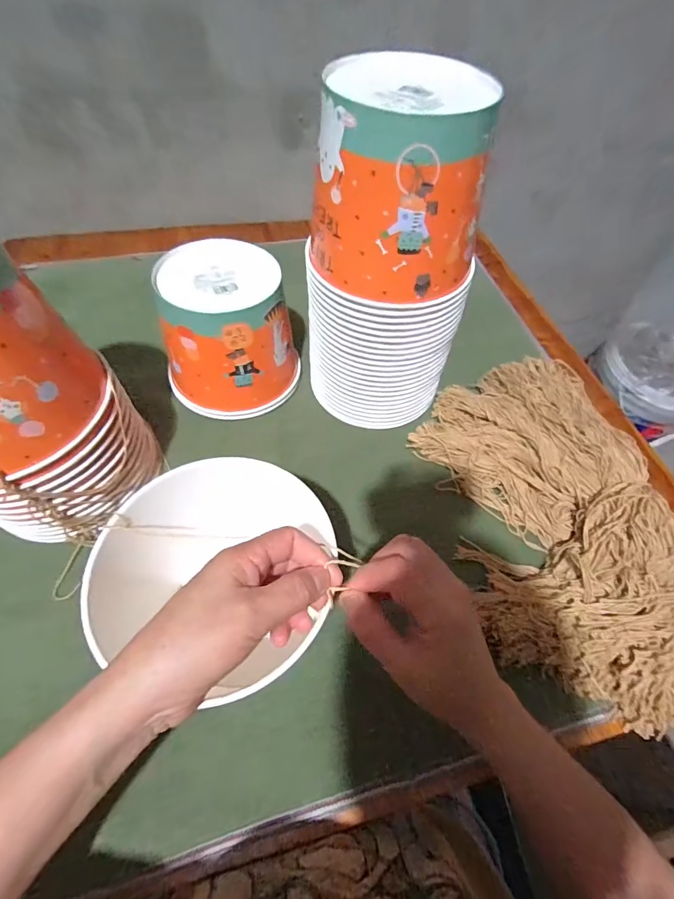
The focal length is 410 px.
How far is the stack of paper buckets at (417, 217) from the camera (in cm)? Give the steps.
Endpoints: (415, 52), (379, 430)
Real span ≈ 38.1 cm
Span in pixels = sqrt((415 - 379)^2 + (430 - 52)^2) = 380 px
Depth = focal length * real span / span in pixels = 410 * 38.1 / 380 = 41.1 cm
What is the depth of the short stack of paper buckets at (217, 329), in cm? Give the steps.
Endpoints: (225, 238), (225, 419)
Real span ≈ 21.5 cm
Span in pixels = 419 - 238 = 181 px
Depth = focal length * real span / span in pixels = 410 * 21.5 / 181 = 48.7 cm
